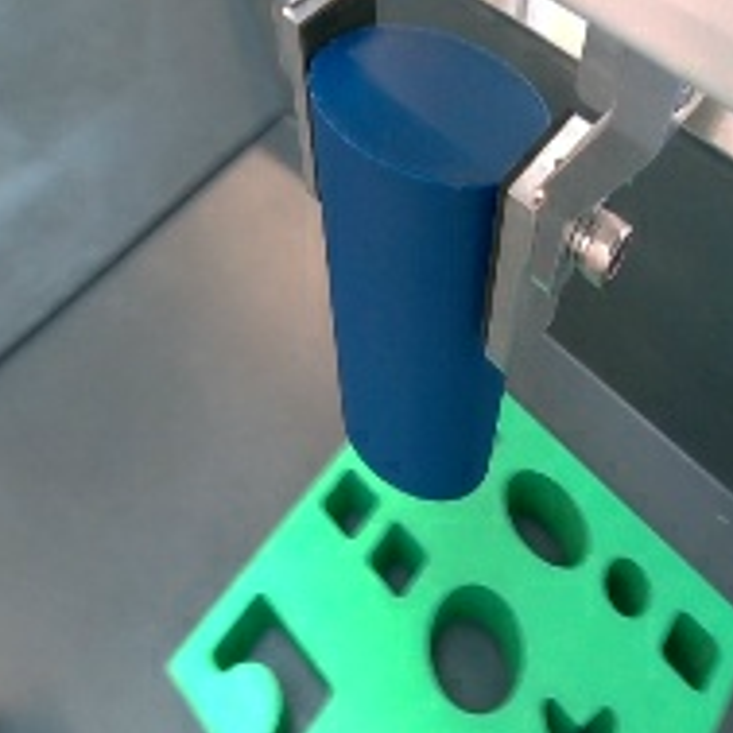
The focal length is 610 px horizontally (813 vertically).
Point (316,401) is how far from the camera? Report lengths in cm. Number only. 45.1
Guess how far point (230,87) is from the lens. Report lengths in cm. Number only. 55.6
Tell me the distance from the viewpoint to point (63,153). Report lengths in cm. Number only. 48.0
